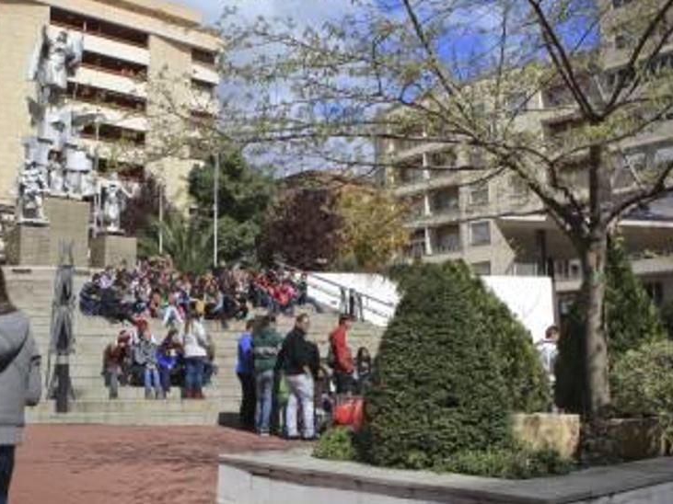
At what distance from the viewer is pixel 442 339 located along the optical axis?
271 inches

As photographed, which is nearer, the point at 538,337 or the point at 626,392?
the point at 626,392

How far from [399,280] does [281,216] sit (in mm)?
35335

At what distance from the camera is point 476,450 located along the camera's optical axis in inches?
264

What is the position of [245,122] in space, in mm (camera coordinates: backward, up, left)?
(-8890, 1239, 874)

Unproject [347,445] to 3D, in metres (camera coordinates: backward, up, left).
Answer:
(-7.55, -1.56, -0.09)

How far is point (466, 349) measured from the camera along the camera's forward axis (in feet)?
22.4

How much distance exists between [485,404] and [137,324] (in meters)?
11.8

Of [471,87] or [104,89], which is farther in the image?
[104,89]

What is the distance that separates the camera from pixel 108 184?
88.1 ft

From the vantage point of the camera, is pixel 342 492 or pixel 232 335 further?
pixel 232 335

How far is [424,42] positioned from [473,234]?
52537mm

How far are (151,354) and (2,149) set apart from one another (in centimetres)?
4407

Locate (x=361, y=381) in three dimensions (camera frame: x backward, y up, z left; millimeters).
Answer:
(-16065, -2219, -420)

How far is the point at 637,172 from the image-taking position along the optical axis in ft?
35.2

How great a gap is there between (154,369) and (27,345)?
41.9ft

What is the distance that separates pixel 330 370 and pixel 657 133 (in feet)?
21.3

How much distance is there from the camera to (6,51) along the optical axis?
57241 millimetres

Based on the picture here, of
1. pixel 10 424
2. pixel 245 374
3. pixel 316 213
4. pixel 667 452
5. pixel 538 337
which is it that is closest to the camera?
pixel 10 424

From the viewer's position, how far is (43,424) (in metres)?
14.0

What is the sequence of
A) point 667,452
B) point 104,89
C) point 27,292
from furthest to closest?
point 104,89, point 27,292, point 667,452

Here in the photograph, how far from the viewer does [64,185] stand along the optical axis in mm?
26622

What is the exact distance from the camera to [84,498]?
7691mm
